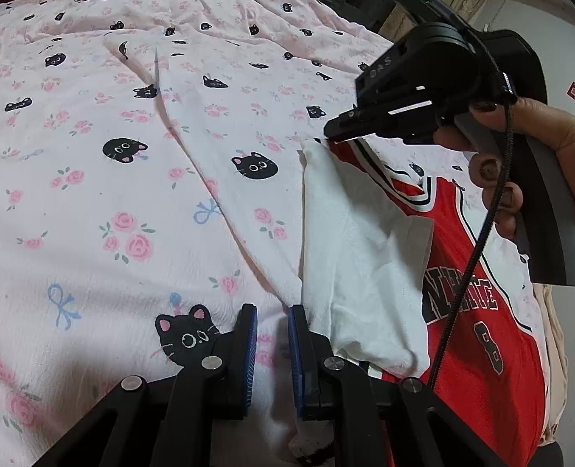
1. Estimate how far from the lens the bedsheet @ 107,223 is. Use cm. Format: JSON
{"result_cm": 10.2}
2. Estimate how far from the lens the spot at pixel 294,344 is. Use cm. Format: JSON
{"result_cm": 8.7}
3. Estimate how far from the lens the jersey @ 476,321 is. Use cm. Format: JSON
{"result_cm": 16.4}
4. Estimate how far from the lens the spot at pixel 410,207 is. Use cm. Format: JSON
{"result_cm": 22.0}
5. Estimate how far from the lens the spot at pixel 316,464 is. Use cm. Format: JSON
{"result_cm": 6.7}
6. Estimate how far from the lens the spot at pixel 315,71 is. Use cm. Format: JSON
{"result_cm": 44.2}
